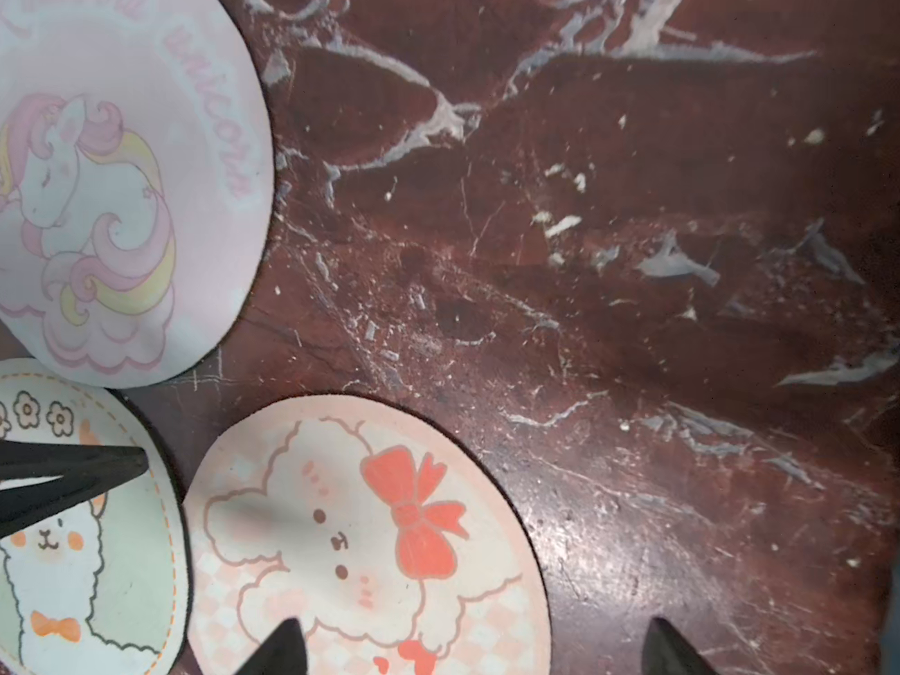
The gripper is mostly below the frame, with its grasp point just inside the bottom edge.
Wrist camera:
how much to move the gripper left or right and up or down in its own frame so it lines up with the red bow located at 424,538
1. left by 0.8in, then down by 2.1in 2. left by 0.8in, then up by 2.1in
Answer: 1. left by 0.8in, then down by 2.1in
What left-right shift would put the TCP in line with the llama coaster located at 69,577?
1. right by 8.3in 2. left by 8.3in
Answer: 2. left by 8.3in
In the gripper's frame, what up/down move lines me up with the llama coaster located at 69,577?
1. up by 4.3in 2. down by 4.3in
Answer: 2. down by 4.3in
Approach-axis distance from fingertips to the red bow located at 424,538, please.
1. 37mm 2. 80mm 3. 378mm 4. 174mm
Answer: 2. 80mm
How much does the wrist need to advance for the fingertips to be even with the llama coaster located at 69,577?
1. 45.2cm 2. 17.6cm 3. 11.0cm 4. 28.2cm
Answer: 3. 11.0cm
